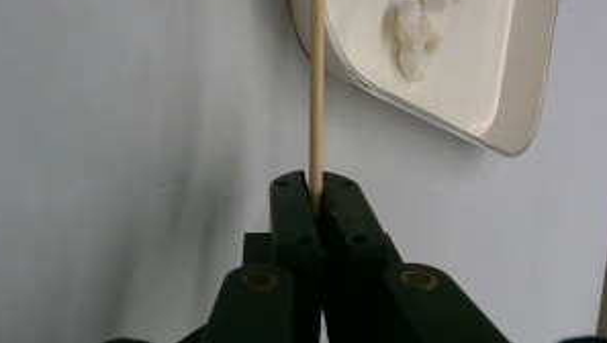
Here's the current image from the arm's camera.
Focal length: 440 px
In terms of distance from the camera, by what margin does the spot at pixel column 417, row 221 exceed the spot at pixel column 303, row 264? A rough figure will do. about 11 cm
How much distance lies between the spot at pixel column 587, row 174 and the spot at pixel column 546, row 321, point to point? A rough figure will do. about 11 cm
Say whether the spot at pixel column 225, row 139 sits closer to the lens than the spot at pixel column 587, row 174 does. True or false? true
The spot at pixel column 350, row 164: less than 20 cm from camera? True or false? true
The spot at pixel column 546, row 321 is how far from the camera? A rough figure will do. about 29 cm
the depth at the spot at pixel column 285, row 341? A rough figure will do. about 6 cm
